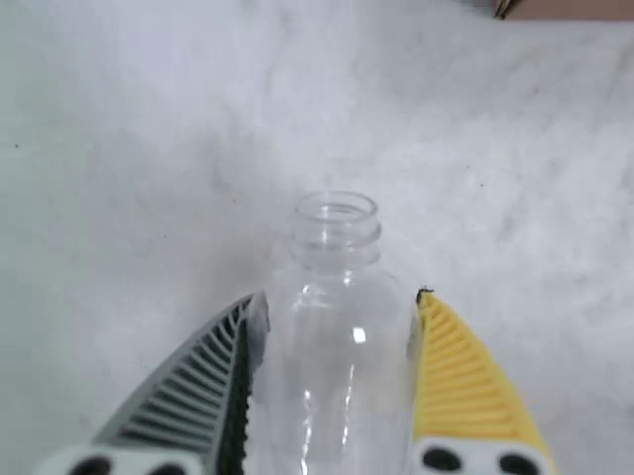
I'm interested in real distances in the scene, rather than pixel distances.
distance pixel x=139, y=200 and pixel x=569, y=254
14.2 cm
distance pixel x=440, y=332 and pixel x=60, y=303
13.3 cm
distance pixel x=105, y=163 and pixel x=178, y=108
3.2 cm
Which is farther out, pixel x=60, y=303 or pixel x=440, y=332?
pixel x=60, y=303
Depth to pixel x=178, y=108, please.
14.8 cm
